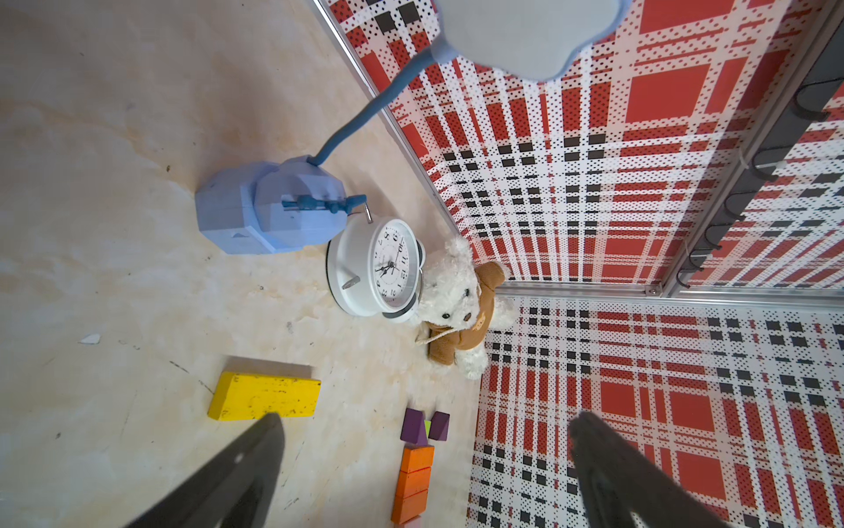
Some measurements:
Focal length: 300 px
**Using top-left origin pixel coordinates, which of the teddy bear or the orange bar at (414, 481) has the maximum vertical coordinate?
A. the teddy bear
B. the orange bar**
B.

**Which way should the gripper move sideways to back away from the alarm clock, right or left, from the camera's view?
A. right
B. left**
A.

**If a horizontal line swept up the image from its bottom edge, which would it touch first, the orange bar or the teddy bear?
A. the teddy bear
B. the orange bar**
B.

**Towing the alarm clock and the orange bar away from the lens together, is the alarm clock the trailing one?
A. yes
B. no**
A.

